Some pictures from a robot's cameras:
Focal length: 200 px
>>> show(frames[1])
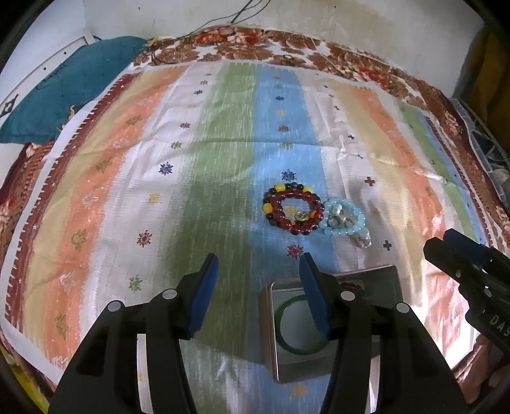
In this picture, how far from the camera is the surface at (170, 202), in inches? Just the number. 9.7
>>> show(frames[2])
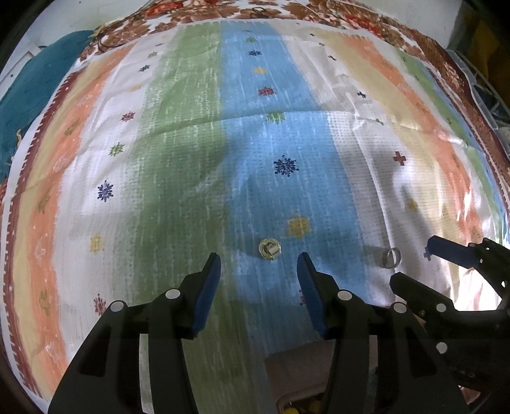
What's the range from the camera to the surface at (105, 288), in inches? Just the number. 5.0
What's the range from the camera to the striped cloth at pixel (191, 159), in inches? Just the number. 7.0
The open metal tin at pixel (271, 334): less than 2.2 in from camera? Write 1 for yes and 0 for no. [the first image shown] 0
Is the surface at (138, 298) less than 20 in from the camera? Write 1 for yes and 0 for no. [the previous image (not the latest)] 1
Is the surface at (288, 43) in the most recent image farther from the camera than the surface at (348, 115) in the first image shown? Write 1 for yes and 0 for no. 0
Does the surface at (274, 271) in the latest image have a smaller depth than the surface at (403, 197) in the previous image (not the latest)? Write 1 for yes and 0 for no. 1
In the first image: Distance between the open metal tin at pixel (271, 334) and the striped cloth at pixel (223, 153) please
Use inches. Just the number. 10.4
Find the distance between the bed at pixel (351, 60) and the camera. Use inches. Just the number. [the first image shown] 22.5
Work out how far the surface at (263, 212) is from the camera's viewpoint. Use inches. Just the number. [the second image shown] 6.5
